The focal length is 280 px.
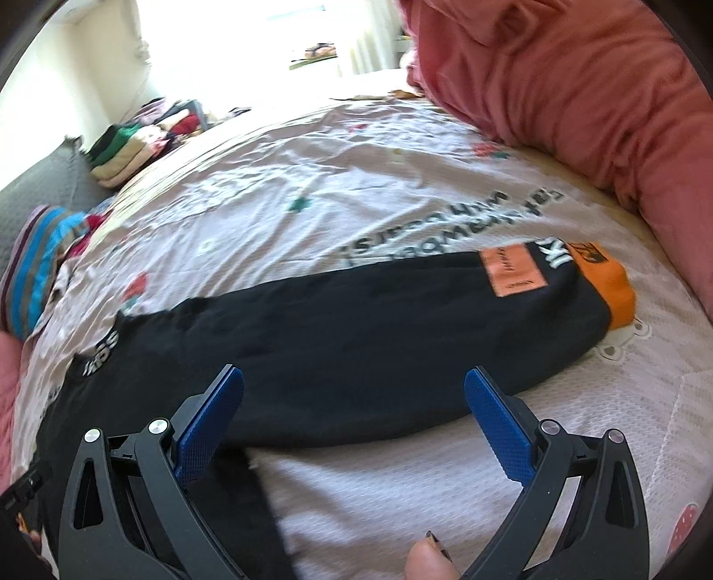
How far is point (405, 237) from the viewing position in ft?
0.79

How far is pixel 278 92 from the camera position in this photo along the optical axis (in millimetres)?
2011

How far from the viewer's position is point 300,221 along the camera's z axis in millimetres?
299

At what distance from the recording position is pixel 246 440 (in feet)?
0.45

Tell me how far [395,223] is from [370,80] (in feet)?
3.95

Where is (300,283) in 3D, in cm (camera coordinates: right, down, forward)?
(-4.6, -0.8, 23.3)

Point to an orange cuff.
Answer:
(617,289)

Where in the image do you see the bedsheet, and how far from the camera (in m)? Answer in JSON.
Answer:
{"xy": [401, 482], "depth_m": 0.113}

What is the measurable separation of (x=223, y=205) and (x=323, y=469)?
0.41 metres

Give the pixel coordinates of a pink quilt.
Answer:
[602,89]

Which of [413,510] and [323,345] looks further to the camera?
[323,345]

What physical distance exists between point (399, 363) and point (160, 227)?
0.51 metres

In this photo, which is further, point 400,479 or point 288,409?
point 288,409

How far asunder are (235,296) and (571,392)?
281 millimetres

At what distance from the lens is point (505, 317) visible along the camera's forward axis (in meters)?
0.16

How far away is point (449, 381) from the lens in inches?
5.71

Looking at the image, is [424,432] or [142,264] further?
[142,264]

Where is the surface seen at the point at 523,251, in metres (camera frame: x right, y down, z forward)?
(0.142, -0.035, 0.196)

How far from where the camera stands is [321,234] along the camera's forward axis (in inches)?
10.72

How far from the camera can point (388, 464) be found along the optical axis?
12.4 centimetres
